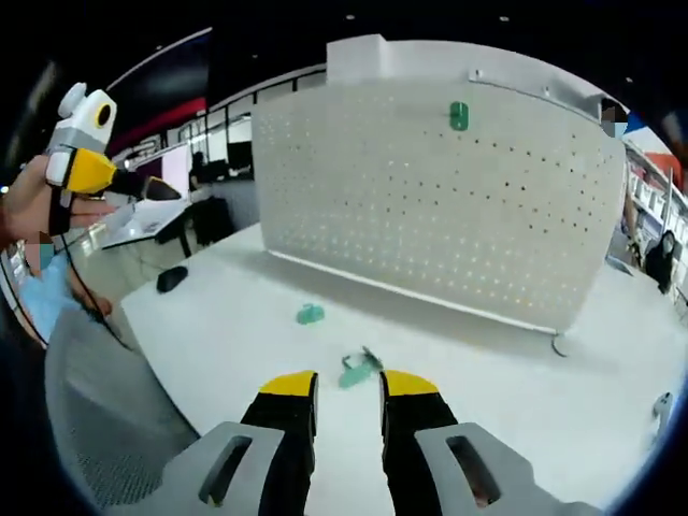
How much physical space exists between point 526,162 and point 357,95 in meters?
0.27

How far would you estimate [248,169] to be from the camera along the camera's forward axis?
265.5 centimetres

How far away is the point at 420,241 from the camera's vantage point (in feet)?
1.17

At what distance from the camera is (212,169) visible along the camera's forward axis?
7.863 feet

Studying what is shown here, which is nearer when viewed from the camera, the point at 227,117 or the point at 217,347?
the point at 217,347

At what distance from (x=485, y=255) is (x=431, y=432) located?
0.33m

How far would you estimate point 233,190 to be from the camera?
223.4 cm

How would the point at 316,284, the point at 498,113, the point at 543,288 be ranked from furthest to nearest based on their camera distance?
the point at 316,284
the point at 543,288
the point at 498,113

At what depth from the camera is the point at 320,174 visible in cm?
38.9

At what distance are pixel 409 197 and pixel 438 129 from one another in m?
0.12

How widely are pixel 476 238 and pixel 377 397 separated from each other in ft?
0.87

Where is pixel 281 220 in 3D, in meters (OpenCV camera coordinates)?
(-0.150, -0.102, 0.492)

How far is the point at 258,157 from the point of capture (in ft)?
1.45

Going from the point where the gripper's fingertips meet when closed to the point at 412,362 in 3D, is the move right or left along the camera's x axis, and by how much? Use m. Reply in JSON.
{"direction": "right", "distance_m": 0.077}

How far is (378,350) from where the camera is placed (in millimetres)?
304

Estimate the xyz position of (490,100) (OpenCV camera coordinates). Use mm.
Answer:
(193, -224, 201)

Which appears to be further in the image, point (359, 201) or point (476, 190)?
point (359, 201)

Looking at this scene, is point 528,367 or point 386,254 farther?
point 386,254

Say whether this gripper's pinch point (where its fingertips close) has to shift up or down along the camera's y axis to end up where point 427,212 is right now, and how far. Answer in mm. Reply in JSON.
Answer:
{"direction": "up", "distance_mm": 138}

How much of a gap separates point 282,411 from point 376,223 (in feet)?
1.14

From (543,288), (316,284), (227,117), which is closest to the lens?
(543,288)

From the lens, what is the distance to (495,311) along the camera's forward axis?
0.34 metres

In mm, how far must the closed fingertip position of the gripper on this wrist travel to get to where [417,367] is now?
187

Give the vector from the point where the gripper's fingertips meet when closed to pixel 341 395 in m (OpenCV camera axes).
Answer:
(-0.019, 0.100, 0.115)

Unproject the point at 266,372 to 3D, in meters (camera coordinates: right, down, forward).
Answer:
(-0.109, 0.142, 0.266)

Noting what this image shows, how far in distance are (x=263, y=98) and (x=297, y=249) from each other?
458.7cm

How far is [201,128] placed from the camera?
411.7cm
